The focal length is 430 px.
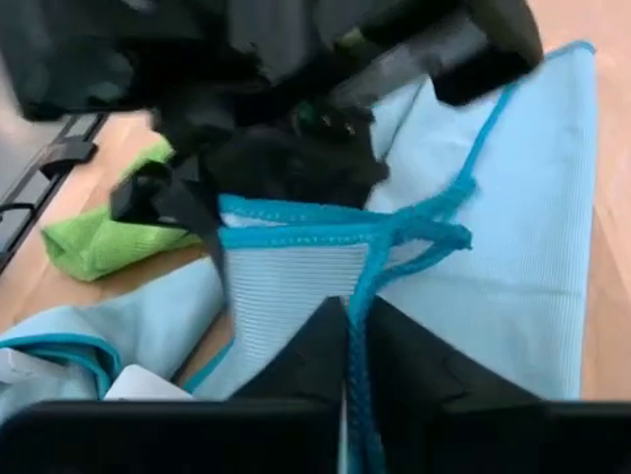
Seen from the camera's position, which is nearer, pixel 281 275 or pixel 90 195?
pixel 281 275

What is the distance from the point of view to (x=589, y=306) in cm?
20.0

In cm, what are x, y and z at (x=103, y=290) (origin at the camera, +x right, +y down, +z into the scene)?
(-14.6, 3.7, 29.0)

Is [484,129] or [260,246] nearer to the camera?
[260,246]

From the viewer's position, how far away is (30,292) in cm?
30.9

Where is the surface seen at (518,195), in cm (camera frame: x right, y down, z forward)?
(11.9, -2.4, 25.1)

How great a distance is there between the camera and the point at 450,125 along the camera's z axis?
30.5 cm

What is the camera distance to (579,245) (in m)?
0.220

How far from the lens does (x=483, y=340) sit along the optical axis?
0.202 metres

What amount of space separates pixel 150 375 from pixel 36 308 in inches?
5.91

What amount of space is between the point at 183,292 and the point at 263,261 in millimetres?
132

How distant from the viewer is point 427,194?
10.65 inches

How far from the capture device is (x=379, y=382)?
8.6 cm

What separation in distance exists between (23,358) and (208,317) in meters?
0.093

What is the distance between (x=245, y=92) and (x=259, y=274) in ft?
0.190

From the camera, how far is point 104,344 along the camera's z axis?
0.709 feet

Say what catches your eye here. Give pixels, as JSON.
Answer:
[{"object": "teal hem", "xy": [372, 265]}]
